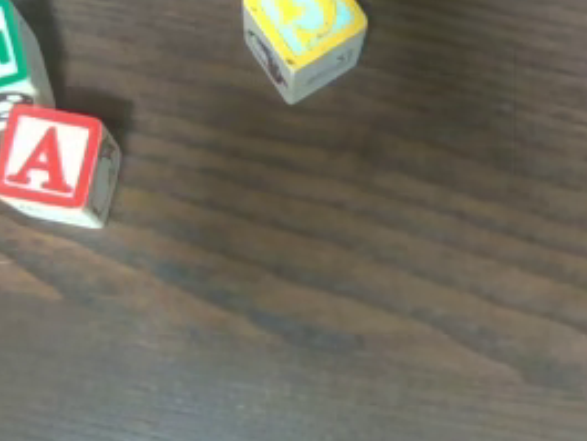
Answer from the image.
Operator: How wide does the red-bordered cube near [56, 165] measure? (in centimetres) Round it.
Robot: Roughly 4 cm.
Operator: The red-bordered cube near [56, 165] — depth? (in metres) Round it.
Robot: 0.22 m or so.
